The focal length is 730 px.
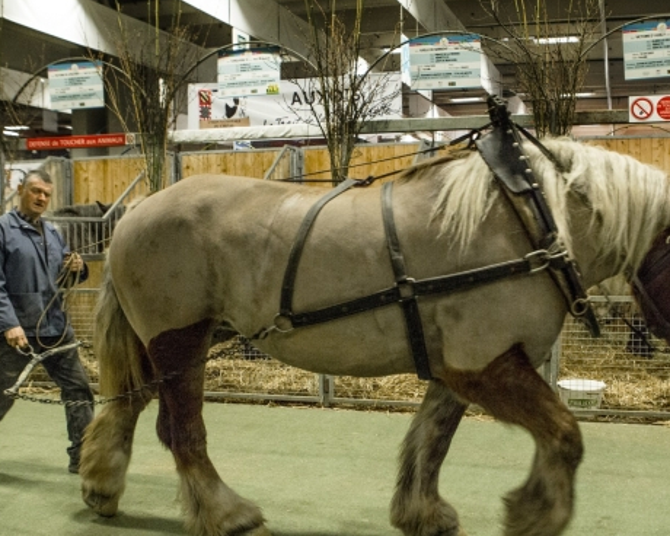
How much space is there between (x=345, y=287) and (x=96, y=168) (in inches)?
218

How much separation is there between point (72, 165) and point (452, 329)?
237 inches

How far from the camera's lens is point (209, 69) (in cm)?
1112

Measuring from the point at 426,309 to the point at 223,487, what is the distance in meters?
1.12

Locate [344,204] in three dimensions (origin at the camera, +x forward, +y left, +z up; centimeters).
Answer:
(254, -3, 22)

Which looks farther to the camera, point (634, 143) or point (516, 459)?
point (634, 143)

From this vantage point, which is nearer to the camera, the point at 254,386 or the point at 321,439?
the point at 321,439

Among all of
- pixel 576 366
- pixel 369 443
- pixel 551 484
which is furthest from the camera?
pixel 576 366

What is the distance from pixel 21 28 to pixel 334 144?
22.1 ft

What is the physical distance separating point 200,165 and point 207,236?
419 centimetres

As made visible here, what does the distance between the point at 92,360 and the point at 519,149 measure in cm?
471

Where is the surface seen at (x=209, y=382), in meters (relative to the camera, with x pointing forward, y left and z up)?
(5.48, 0.94, -0.86)

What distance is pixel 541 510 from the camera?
2236mm

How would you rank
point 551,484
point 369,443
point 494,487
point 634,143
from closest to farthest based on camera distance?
point 551,484, point 494,487, point 369,443, point 634,143

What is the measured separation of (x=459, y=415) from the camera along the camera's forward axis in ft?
8.89

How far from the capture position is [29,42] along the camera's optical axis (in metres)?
10.7

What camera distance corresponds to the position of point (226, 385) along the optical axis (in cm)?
544

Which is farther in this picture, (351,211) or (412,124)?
(412,124)

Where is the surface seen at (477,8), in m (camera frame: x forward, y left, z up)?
(10.22, -1.98, 3.62)

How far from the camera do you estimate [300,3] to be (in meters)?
10.3

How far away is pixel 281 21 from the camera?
965 centimetres

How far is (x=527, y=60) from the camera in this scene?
452 centimetres

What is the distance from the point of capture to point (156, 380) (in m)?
2.78
